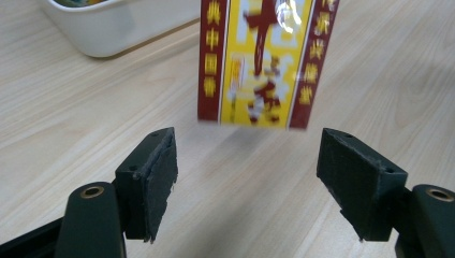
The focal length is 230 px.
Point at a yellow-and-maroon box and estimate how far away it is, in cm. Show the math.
Position in the image: (266, 36)
Edge pixels: (200, 60), (322, 64)
Apparent span = √((322 − 200)² + (64 − 60)²) = 122 px
True span ≈ 5.9 cm
Depth = focal length × true span ÷ apparent span = 230 × 5.9 ÷ 122 = 11.1 cm
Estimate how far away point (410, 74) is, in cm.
23.0
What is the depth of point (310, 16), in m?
0.106
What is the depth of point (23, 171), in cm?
14.4
